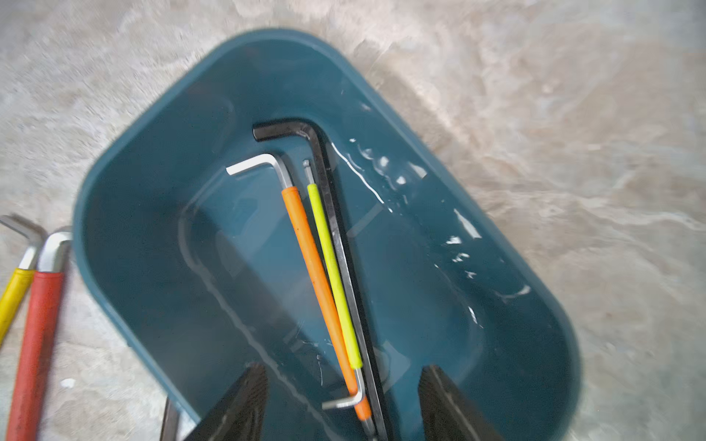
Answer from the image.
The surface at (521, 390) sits 5.4 inches from the camera.
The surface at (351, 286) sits 6.9 inches from the camera.
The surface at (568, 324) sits 4.7 inches from the camera.
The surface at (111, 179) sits 5.1 inches from the camera.
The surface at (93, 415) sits 7.3 inches from the camera.
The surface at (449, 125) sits 7.7 inches from the camera.
